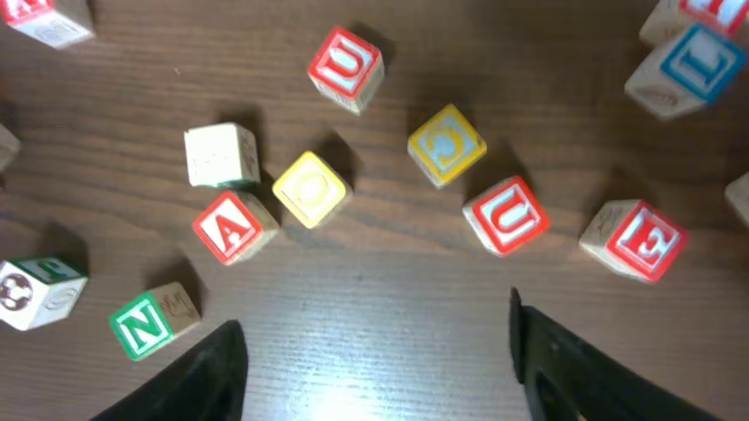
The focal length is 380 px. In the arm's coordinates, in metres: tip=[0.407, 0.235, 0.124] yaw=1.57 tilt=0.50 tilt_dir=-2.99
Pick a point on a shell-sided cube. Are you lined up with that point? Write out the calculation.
Shell-sided cube: pixel (159, 315)
Where the gripper would land: (391, 282)
Gap right in the picture ≈ -0.125 m
Gap up in the picture ≈ -0.016 m
Picture right, in the arm's axes = (cos(yaw), sin(yaw)) = (cos(1.57), sin(1.57)) = (0.001, 1.000)
Picture up, in the arm's axes = (-sin(yaw), cos(yaw)) = (-1.000, 0.001)
Move = gap right × picture right + gap up × picture up = -0.125 × (0.001, 1.000) + (-0.016) × (-1.000, 0.001) = (0.016, -0.125) m
Target = tip + move = (0.407, 0.235) + (0.016, -0.125) = (0.423, 0.110) m
Distance to move = √(0.016² + (-0.125)²) = 0.126 m
Lined up (within 0.02 m)? 0.126 ≥ 0.02, so no
